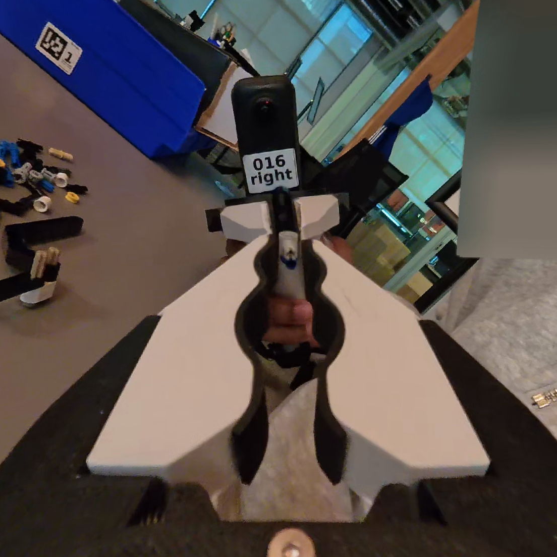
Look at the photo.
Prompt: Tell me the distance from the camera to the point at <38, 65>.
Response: Approx. 43.3 centimetres.

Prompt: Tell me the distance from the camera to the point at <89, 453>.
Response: Approx. 6.7 centimetres.

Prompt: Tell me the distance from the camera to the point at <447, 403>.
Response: Approx. 7.2 centimetres.

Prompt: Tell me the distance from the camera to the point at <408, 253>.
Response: Approx. 427.5 centimetres.

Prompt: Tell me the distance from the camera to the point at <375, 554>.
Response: Approx. 5.0 centimetres.

